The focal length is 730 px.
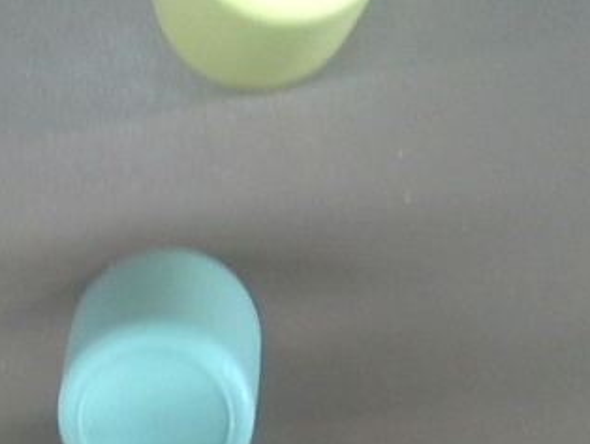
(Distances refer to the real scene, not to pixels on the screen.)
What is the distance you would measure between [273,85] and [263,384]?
0.376 feet

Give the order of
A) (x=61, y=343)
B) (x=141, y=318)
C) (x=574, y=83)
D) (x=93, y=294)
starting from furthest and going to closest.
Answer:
(x=574, y=83), (x=61, y=343), (x=93, y=294), (x=141, y=318)

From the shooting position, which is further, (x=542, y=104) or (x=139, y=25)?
(x=542, y=104)

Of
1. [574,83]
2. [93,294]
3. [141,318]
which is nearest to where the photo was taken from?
[141,318]

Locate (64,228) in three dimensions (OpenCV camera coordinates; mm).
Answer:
(-88, 2, 270)

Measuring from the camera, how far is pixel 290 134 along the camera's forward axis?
0.918 ft

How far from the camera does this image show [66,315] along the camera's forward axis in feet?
0.895

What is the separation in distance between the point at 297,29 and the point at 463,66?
3.77 inches

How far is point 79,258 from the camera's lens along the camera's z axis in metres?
0.272

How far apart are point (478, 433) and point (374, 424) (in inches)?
1.67

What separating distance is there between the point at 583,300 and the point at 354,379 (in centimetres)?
9.4

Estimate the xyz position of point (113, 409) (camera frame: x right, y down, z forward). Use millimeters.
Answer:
(-51, 52, 196)

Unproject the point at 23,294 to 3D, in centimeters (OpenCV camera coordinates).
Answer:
(-10.5, 2.8, 26.9)

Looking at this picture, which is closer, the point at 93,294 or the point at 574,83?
the point at 93,294

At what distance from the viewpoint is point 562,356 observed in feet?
0.994

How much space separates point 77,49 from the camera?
0.870 feet

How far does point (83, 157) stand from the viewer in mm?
269

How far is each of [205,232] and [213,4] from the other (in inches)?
3.76

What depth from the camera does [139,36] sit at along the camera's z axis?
10.57 inches

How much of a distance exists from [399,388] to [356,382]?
0.018m

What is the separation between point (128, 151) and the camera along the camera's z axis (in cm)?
27.1

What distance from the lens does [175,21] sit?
0.248 meters
